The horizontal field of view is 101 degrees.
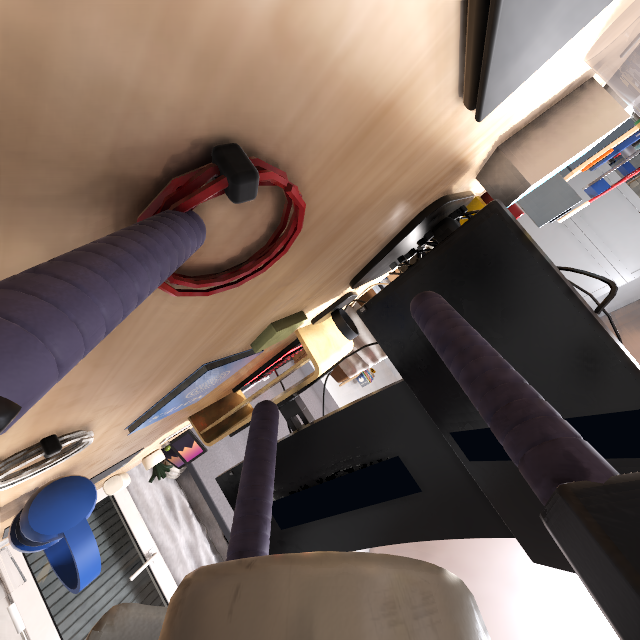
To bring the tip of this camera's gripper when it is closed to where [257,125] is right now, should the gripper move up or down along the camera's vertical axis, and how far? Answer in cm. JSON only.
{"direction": "up", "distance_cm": 7.6}

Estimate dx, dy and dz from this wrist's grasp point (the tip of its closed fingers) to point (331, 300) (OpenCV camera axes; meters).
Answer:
(0.036, -0.041, 0.397)

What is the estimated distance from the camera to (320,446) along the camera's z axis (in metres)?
0.708

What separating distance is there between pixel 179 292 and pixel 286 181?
3.18 inches

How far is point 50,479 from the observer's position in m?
0.431

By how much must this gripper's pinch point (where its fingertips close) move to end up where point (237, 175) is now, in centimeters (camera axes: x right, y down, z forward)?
(-1.7, -5.3, -4.7)

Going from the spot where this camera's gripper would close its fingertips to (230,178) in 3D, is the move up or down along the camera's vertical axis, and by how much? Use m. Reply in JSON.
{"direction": "up", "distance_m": 0.052}

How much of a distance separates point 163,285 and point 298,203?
0.077 metres

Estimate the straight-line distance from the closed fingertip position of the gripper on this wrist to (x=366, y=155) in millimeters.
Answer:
112

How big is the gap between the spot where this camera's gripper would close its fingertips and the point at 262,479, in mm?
78

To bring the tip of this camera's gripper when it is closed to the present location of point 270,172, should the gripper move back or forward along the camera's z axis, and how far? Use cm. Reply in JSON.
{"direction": "back", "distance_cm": 3.4}

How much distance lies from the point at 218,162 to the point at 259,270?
0.277ft

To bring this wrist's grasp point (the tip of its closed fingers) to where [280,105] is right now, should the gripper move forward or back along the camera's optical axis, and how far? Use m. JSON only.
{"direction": "back", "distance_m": 0.042}

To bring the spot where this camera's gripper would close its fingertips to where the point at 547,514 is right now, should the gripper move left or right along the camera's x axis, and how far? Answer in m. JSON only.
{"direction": "right", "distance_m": 0.064}

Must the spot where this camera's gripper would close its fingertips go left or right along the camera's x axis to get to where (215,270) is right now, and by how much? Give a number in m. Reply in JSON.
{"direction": "left", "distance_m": 0.057}

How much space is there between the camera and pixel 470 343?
9.3 centimetres

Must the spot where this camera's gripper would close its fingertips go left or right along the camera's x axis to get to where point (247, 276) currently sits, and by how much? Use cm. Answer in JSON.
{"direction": "left", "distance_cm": 3.6}

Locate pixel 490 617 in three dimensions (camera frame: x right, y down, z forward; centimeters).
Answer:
(87.8, 153.1, 134.6)

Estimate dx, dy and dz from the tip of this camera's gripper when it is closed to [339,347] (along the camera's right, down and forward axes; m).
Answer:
(0.065, 0.073, 0.567)

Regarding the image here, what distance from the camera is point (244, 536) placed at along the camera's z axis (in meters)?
0.106
